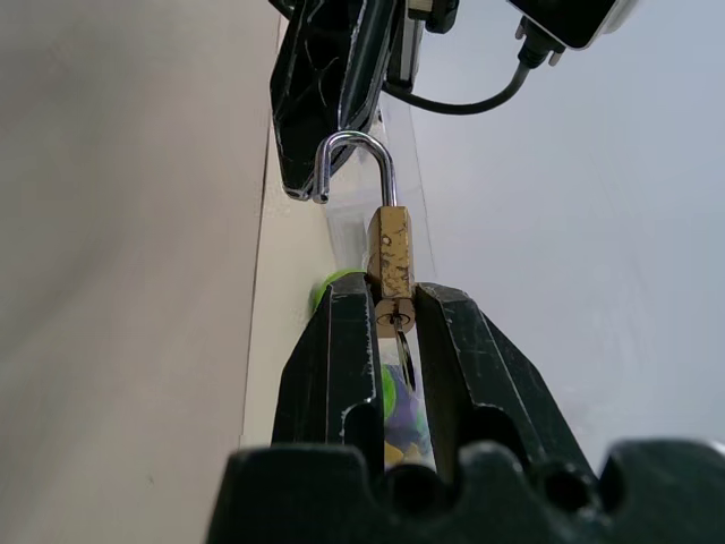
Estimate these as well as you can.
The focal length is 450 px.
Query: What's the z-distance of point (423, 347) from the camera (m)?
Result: The depth is 0.089 m.
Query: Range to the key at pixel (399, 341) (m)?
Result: That's 0.109 m.
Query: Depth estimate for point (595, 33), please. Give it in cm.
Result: It's about 14.0 cm away.
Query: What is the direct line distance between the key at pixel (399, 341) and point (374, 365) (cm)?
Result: ~4.5 cm
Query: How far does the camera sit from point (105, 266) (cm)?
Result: Looks like 20.0 cm.
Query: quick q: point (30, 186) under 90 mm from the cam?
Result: Nope
